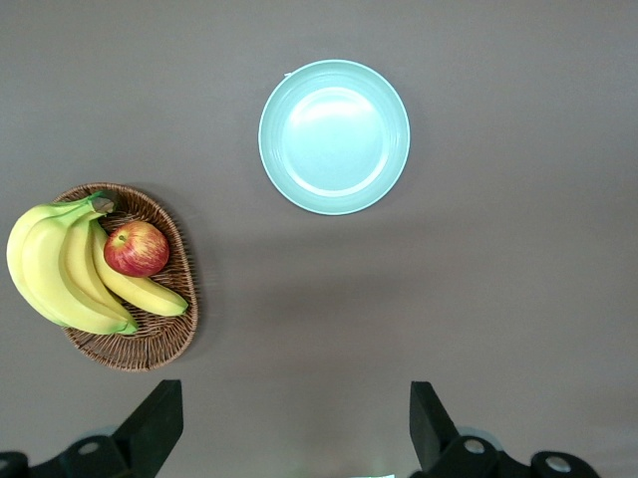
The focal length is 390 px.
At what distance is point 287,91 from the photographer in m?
0.499

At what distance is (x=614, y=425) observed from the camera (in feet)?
2.070

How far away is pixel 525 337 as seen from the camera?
59.5 centimetres

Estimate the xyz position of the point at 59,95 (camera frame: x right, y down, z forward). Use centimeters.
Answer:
(-35.0, -19.8, 51.0)

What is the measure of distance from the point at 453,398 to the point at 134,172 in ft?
1.943

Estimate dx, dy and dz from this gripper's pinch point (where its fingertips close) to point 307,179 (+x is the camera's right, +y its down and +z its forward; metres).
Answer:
(-0.010, -0.150, 0.369)

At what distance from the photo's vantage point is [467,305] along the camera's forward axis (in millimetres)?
582

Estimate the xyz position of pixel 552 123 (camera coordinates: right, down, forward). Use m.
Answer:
(0.316, -0.164, 0.524)

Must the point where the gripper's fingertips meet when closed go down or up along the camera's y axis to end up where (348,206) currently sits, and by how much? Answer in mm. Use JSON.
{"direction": "up", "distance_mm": 113}

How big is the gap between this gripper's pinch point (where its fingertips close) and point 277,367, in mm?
462

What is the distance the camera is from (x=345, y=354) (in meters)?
0.599

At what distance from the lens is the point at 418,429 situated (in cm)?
13.8

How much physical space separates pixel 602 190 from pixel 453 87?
26.3 centimetres

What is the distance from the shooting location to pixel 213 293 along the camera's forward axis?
1.886ft

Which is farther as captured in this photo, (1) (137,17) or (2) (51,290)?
(1) (137,17)

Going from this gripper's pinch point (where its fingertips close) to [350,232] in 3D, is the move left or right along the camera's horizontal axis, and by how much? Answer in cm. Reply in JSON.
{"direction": "right", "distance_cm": 5.1}

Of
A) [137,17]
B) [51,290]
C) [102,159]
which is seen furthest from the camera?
[102,159]

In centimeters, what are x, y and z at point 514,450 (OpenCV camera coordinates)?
(32.2, 34.7, 64.0)

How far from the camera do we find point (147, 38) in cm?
49.5

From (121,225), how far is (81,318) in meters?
0.134

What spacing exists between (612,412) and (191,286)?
2.288 ft

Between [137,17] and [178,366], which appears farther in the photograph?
[178,366]

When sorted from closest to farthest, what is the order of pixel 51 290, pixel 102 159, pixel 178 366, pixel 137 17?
1. pixel 51 290
2. pixel 137 17
3. pixel 102 159
4. pixel 178 366

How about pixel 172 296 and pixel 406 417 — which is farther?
pixel 406 417

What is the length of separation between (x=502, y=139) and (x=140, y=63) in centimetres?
49.7

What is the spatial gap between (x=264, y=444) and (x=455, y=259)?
0.429m

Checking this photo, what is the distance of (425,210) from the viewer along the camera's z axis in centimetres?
55.0
